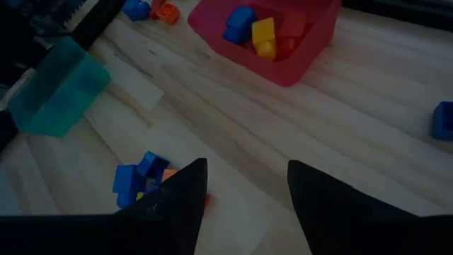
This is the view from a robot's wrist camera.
Is there more horizontal room between the blue square block located at (441,127) and the left edge of the photo than between it and the right edge?
a. yes
b. no
a.
In a coordinate system for this image where y increases upward, would the yellow block located at (263,30) get a lower y value than the blue square block located at (441,127)?
a. no
b. yes
a.
Rotate this image 180 degrees: would the yellow block located at (263,30) then appear lower than the blue square block located at (441,127)?
a. no
b. yes
b.
If this photo were rotated 90 degrees counterclockwise, would the blue square block located at (441,127) end up above or below the yellow block located at (263,30)?
a. below
b. above
b.
